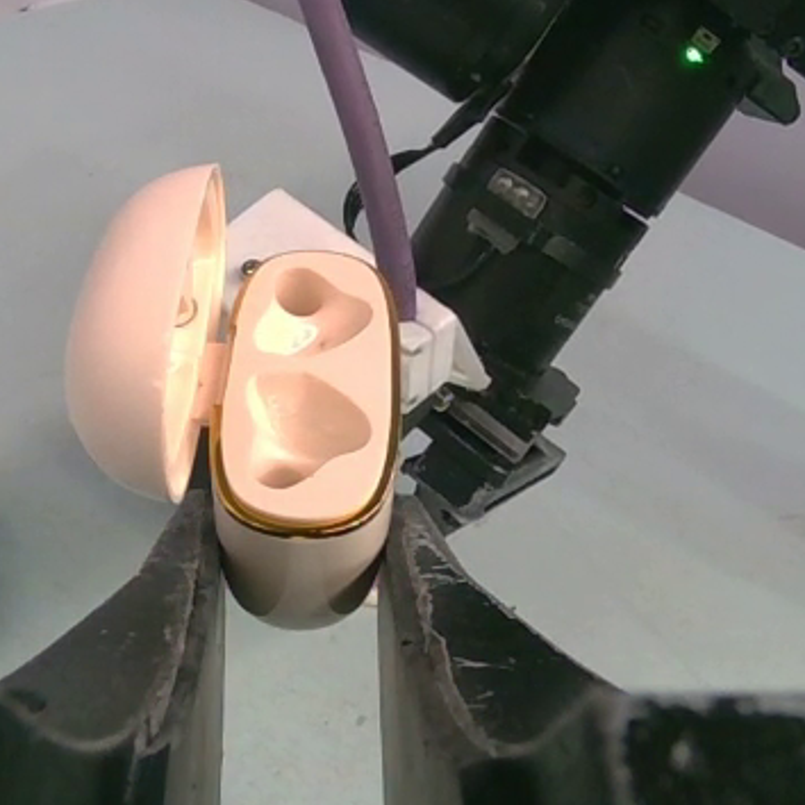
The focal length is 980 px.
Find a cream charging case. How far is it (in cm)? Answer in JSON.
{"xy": [287, 378], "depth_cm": 11.9}
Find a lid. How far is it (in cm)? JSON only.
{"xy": [153, 283], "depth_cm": 11.1}
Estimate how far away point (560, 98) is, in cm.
26.0
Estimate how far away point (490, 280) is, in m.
0.272
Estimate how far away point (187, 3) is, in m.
0.807
